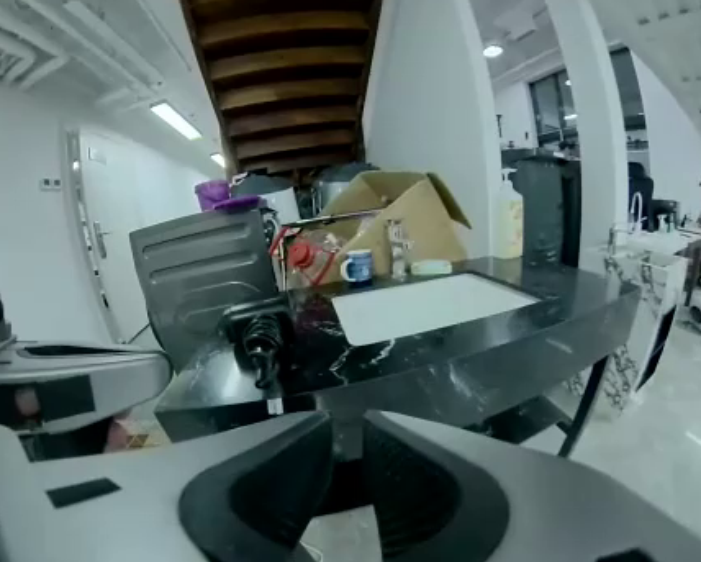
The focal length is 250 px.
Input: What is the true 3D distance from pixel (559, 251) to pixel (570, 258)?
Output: Looks like 0.17 m.
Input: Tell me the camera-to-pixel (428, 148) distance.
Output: About 1.40 m from the camera.
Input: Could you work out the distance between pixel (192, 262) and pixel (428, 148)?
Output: approx 1.43 m
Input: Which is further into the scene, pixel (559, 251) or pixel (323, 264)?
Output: pixel (559, 251)
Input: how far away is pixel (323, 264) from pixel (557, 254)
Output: 1.52 m
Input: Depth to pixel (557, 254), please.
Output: 1.31 m.
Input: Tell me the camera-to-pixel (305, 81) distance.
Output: Close to 1.67 m.
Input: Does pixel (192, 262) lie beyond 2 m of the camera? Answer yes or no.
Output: no
